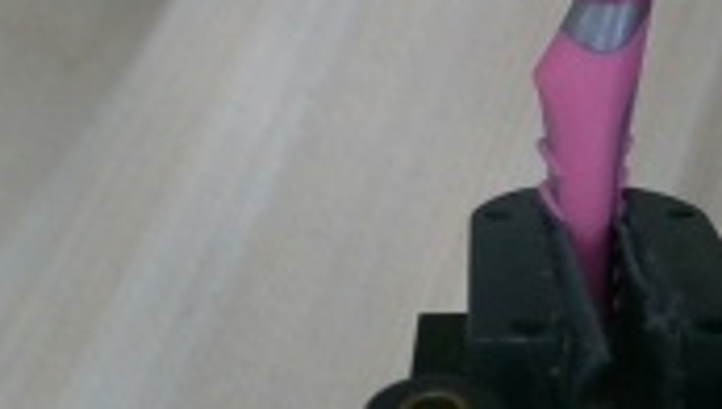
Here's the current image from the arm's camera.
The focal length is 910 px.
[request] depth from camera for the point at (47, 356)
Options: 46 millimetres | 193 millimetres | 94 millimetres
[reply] 193 millimetres
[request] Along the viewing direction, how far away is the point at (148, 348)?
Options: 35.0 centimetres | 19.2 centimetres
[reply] 19.2 centimetres
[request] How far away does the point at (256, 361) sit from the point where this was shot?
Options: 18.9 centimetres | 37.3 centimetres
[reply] 18.9 centimetres
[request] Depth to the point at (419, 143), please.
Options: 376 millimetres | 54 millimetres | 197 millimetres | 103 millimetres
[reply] 197 millimetres
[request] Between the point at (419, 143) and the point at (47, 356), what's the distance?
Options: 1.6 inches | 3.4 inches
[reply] 3.4 inches
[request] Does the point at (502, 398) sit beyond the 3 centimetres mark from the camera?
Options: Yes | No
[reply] Yes
